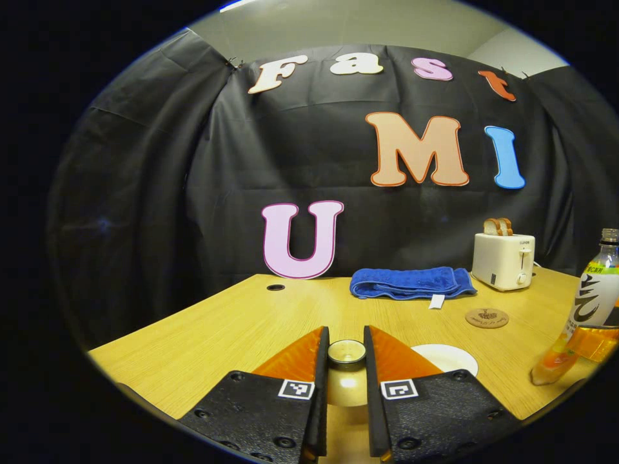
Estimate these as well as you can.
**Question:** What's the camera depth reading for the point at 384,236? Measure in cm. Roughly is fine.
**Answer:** about 59 centimeters

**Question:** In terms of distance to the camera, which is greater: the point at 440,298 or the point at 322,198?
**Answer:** the point at 322,198

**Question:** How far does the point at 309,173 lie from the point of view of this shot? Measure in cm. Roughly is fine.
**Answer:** about 64 centimeters

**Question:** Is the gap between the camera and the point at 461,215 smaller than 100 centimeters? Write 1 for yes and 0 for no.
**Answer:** 1

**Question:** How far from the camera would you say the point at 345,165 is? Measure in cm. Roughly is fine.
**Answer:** about 61 centimeters

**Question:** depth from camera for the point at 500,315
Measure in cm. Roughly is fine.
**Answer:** about 23 centimeters

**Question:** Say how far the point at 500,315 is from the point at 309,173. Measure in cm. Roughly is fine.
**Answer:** about 67 centimeters

